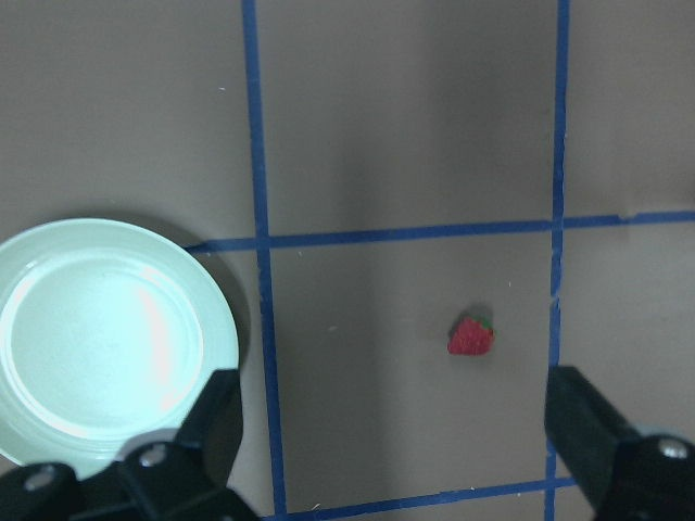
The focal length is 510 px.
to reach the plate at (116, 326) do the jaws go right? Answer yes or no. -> No
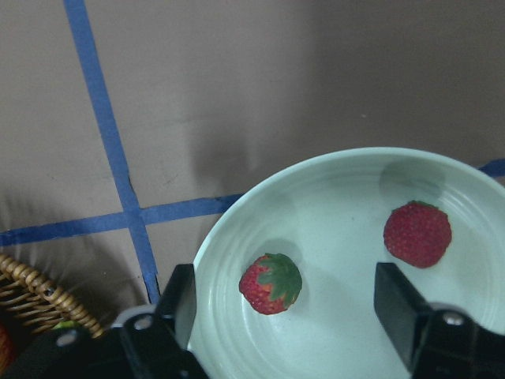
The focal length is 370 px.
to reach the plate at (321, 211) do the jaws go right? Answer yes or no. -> Yes
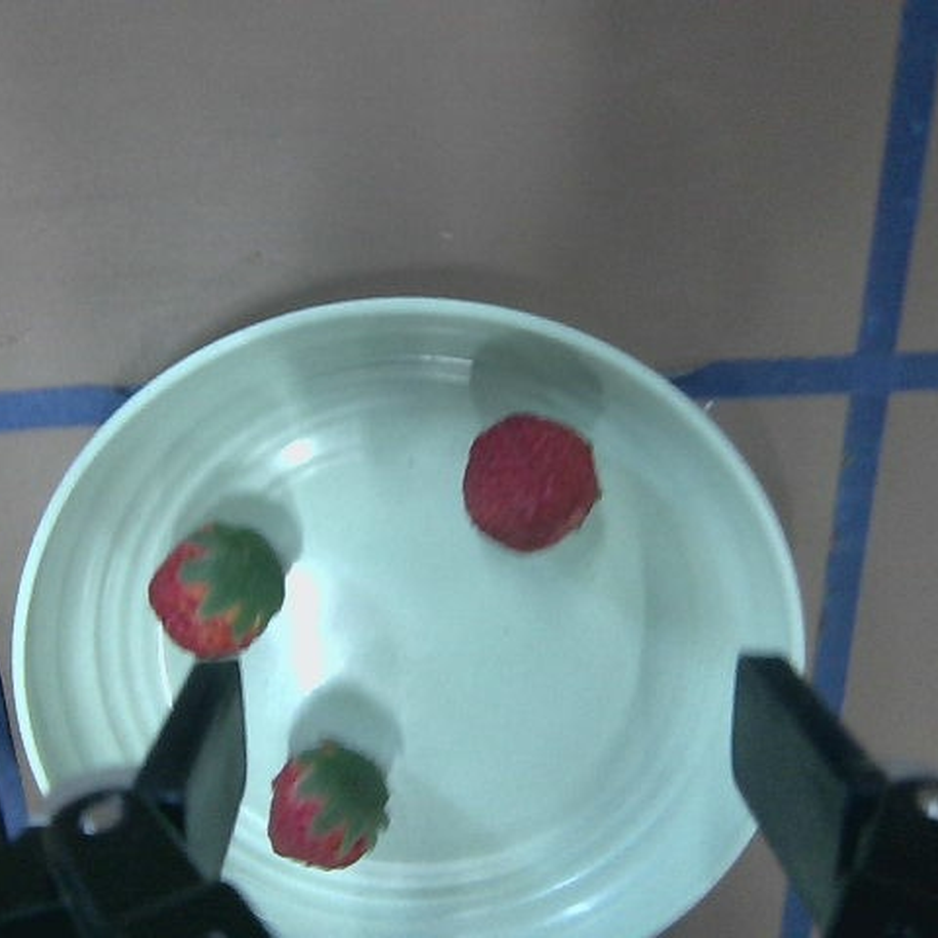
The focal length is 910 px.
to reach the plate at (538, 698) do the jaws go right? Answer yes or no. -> Yes
